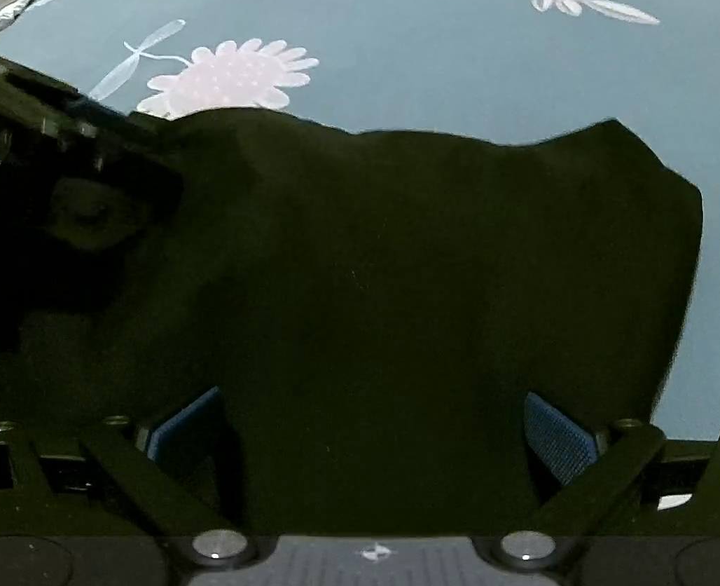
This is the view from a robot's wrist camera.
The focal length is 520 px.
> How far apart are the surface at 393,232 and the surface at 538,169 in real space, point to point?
7.0 cm
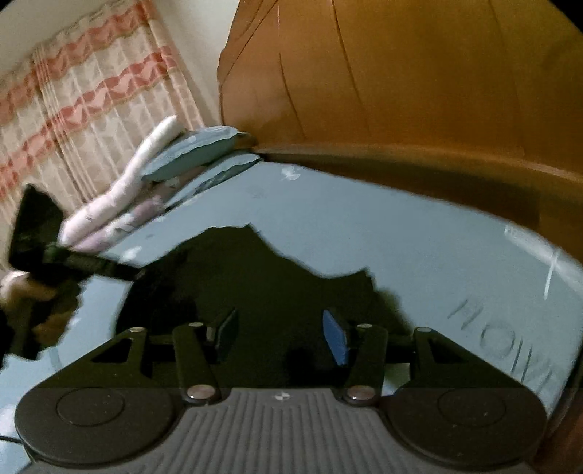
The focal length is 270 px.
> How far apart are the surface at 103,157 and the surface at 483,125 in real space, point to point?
255.9 cm
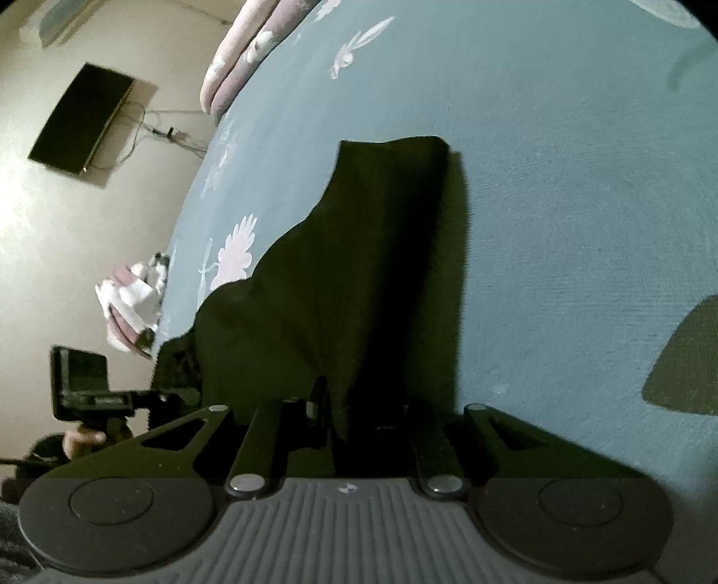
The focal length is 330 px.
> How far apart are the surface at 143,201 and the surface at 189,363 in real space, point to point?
183.5 cm
